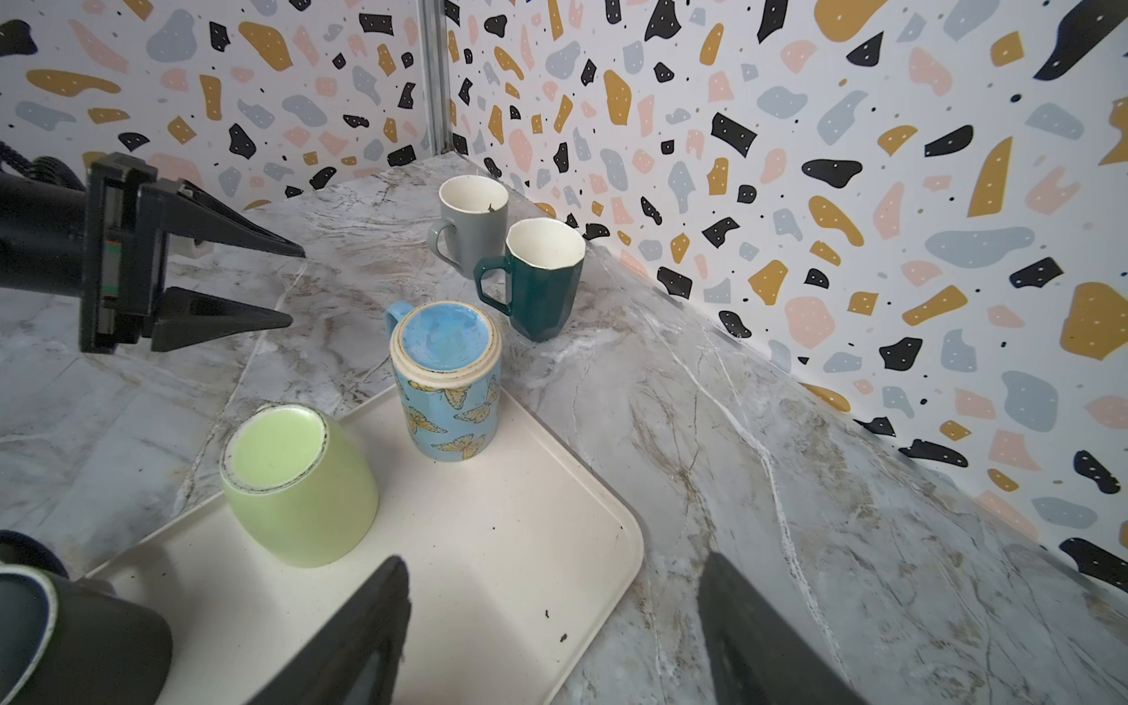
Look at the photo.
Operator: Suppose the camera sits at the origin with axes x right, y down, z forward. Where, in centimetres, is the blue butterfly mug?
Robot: (-8.5, -0.7, 30.2)
